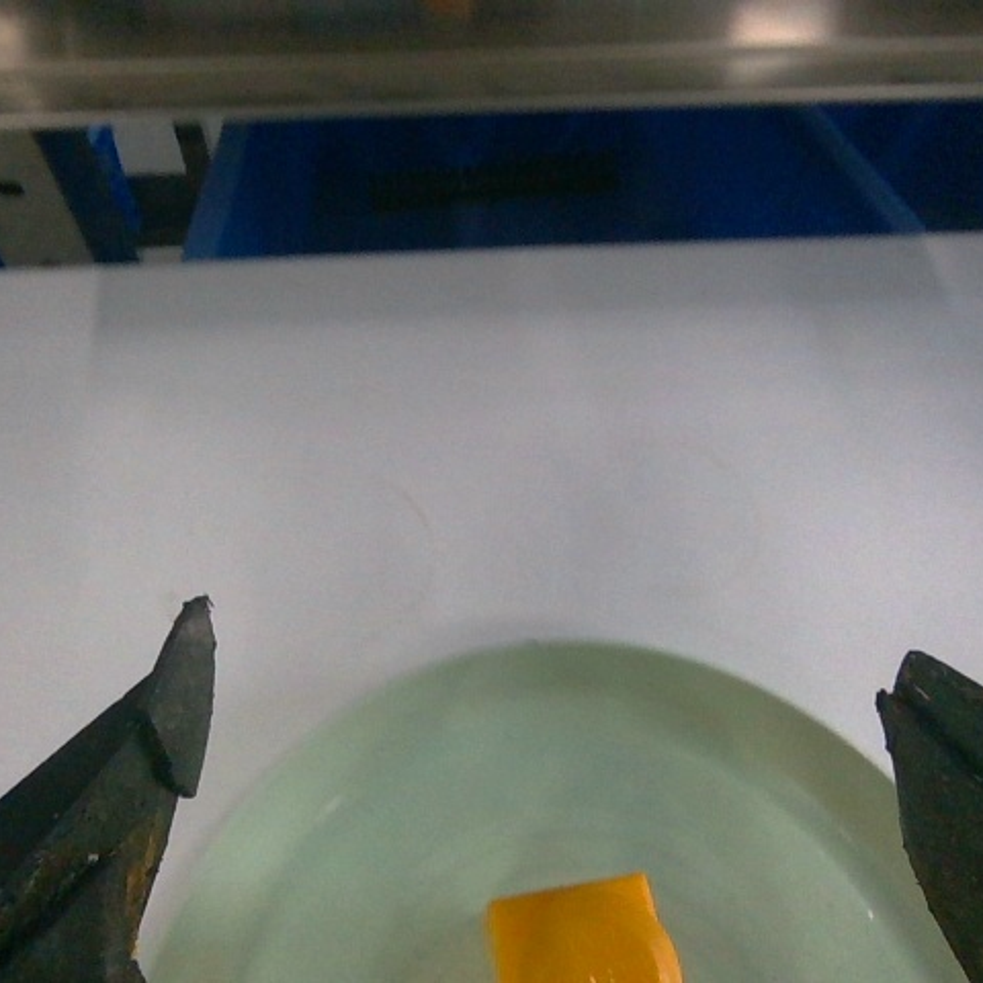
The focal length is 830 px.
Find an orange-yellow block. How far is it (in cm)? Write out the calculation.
Location: (580, 932)
Endpoints: (488, 927), (660, 927)
Apparent span = 660 - 488 = 172 px
Real span ≈ 2.8 cm
Distance from the camera = focal length * real span / apparent span = 830 * 2.8 / 172 = 13.5 cm
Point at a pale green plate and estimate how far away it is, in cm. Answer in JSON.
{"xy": [539, 766], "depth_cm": 19.8}
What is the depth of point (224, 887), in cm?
17.9
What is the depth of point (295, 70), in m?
0.22
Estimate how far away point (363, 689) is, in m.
0.21
